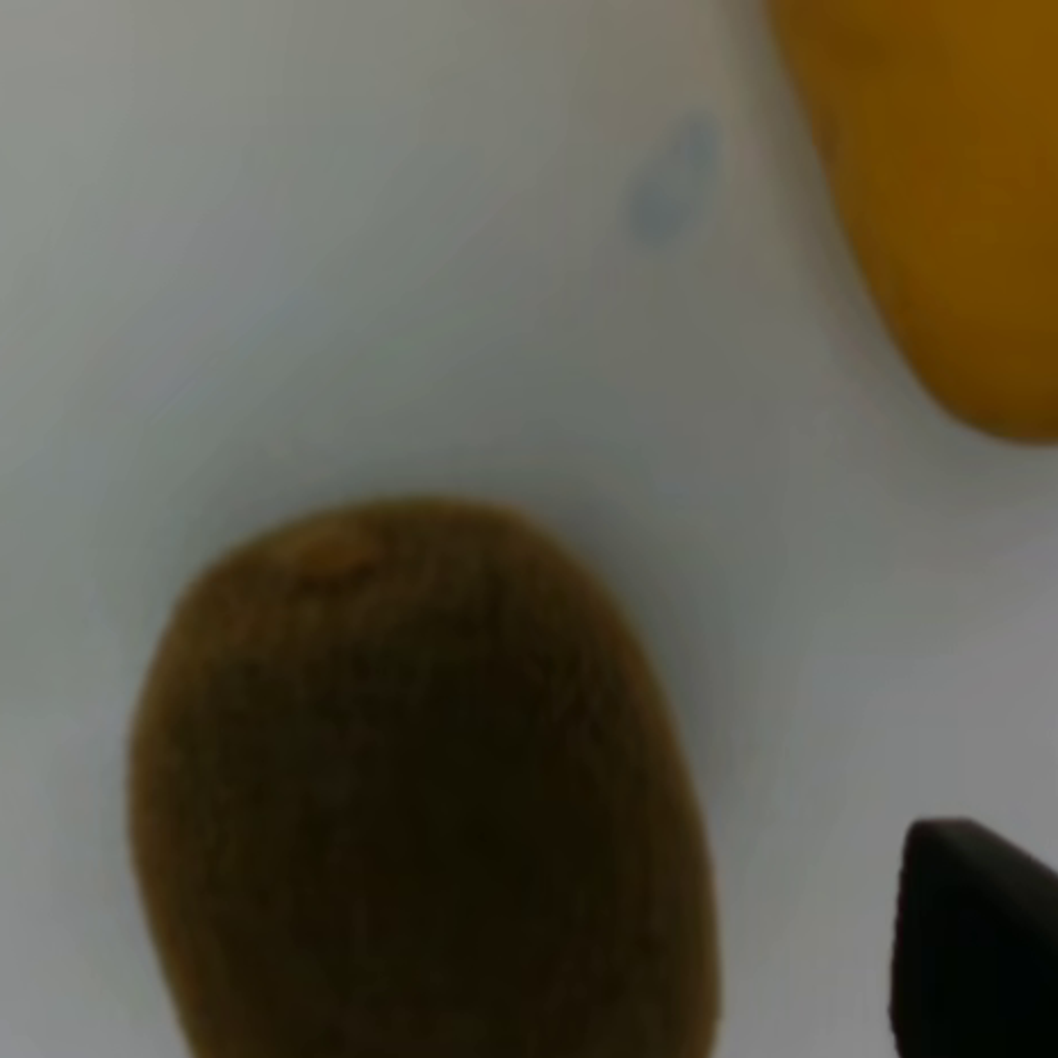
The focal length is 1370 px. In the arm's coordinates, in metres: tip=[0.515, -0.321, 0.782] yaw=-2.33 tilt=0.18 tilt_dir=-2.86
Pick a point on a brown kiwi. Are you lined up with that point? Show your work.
Brown kiwi: pixel (444, 676)
Where the gripper would land: (374, 711)
Error right in the picture ≈ 0.009 m
Error up in the picture ≈ 0.003 m
Picture right, in the arm's axes = (cos(yaw), sin(yaw)) = (cos(-2.33), sin(-2.33)) = (-0.688, -0.725)
Picture up, in the arm's axes = (-sin(yaw), cos(yaw)) = (0.725, -0.688)
Move = error right * picture right + error up * picture up = 0.009 * (-0.688, -0.725) + 0.003 * (0.725, -0.688) = (-0.004, -0.009) m
Target = tip + move = (0.515, -0.321) + (-0.004, -0.009) = (0.511, -0.330) m
Distance to move = sqrt((-0.004)^2 + (-0.009)^2) = 0.010 m
Lined up (within 0.02 m)? 0.010 < 0.02, so yes
